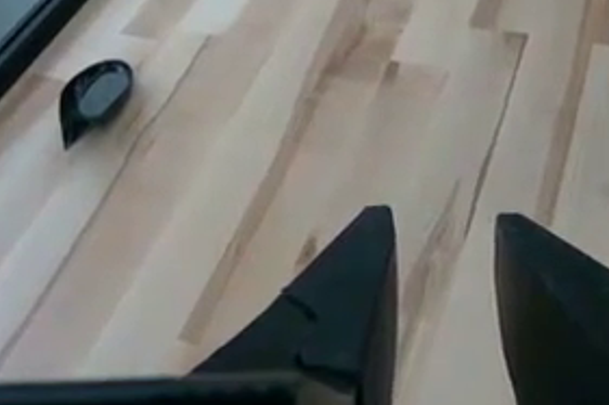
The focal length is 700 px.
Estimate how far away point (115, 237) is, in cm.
41.9
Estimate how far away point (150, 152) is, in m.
0.460
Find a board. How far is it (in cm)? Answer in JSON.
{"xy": [428, 16], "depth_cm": 51.2}
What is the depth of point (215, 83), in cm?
49.5
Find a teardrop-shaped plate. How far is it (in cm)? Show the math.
Pixel: (94, 94)
Opposite edges: (61, 117), (130, 73)
Size in the image = sqrt((130 - 61)^2 + (117 - 73)^2) = 82 px
Real size ≈ 5.6 cm
Depth = focal length * real size / size in the image = 700 * 5.6 / 82 = 47.8 cm
